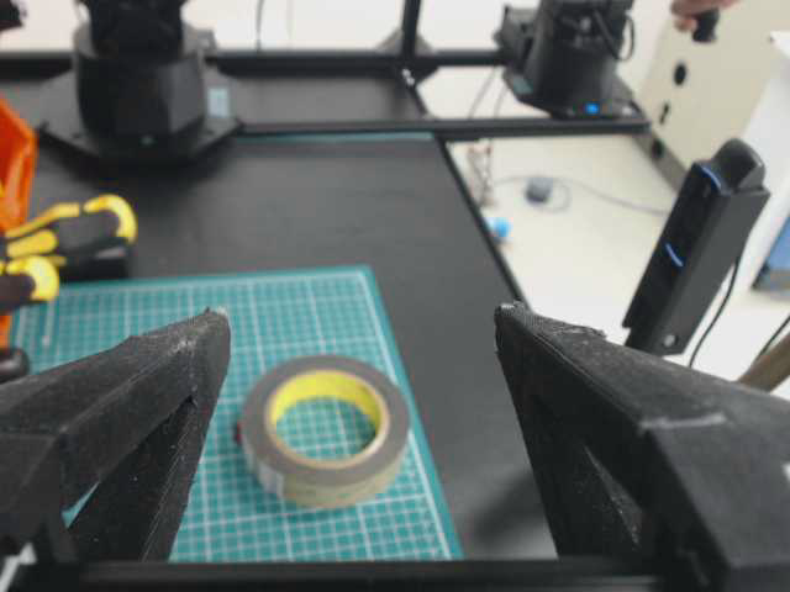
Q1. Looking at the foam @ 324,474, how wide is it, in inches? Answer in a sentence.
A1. The span of the foam @ 324,474 from edge to edge is 4.6 in.

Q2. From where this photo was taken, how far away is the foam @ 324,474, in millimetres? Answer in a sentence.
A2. Measured from the camera, the foam @ 324,474 is 512 mm away.

